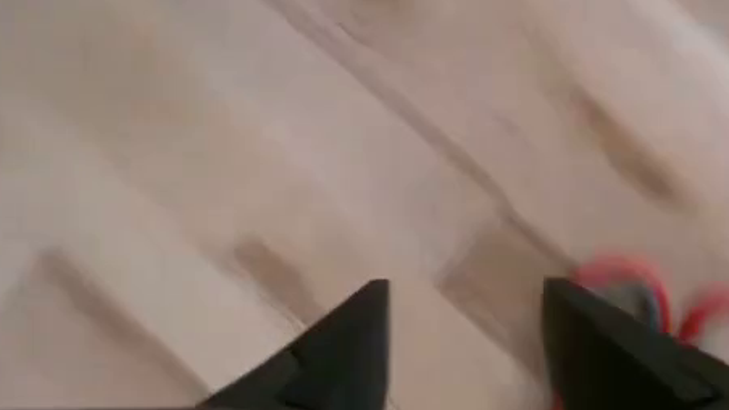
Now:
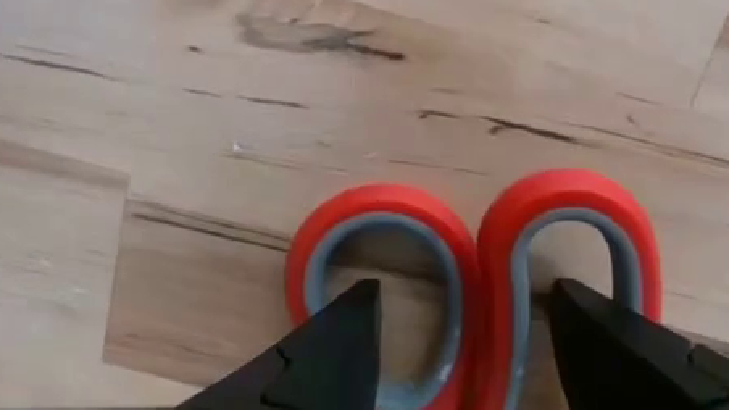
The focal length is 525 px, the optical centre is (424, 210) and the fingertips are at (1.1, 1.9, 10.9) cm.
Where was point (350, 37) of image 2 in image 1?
[637, 161]
